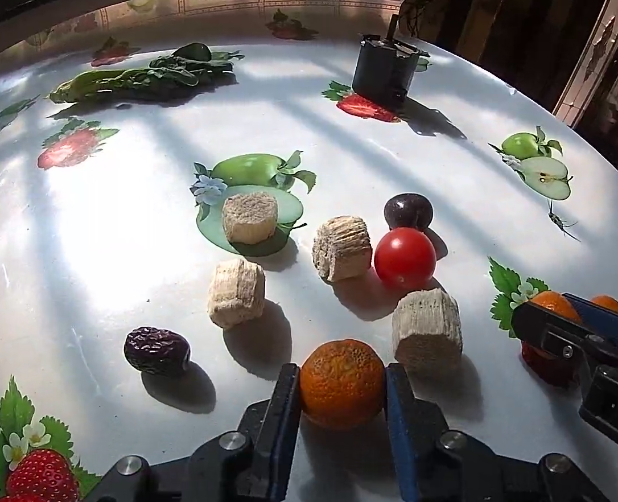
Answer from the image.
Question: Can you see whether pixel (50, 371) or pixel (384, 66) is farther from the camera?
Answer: pixel (384, 66)

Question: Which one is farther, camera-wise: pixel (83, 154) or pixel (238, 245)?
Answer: pixel (83, 154)

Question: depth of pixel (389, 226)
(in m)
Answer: 0.188

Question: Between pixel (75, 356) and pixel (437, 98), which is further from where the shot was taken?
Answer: pixel (437, 98)

